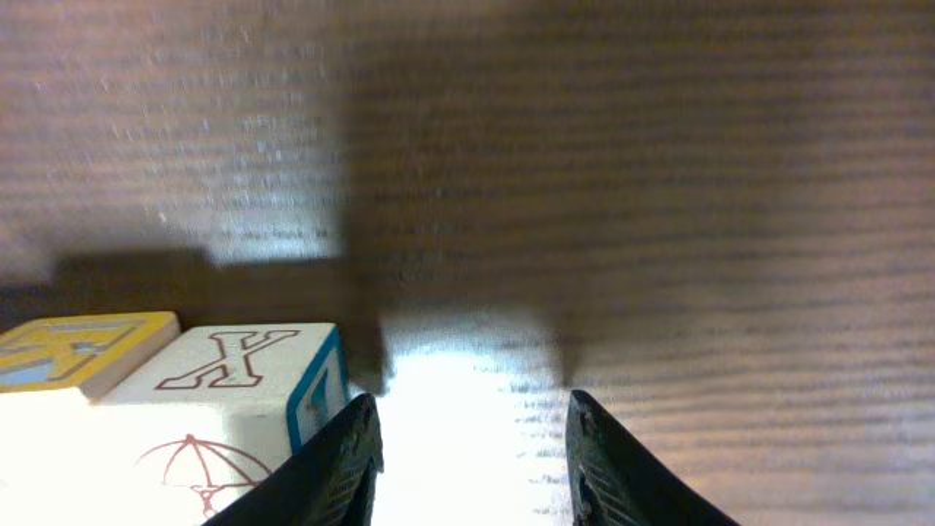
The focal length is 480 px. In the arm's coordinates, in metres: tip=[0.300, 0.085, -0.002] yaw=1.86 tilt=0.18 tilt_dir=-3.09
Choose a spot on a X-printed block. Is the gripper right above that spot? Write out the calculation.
X-printed block: at (234, 387)
Spot straight below the gripper: (460, 405)
Gap right in the picture: about -0.037 m
Gap up in the picture: about 0.018 m
Picture right, in the arm's axes = (cos(yaw), sin(yaw)) = (cos(1.86), sin(1.86)) = (-0.285, 0.958)
Picture up, in the arm's axes = (-sin(yaw), cos(yaw)) = (-0.958, -0.285)
Move = gap right * picture right + gap up * picture up = -0.037 * (-0.285, 0.958) + 0.018 * (-0.958, -0.285) = (-0.007, -0.041) m
Goal = tip + move = (0.300, 0.085) + (-0.007, -0.041) = (0.293, 0.044) m
Length of the move = sqrt((-0.007)^2 + (-0.041)^2) = 0.042 m
Lined up (within 0.02 m)? 0.042 >= 0.02, so no
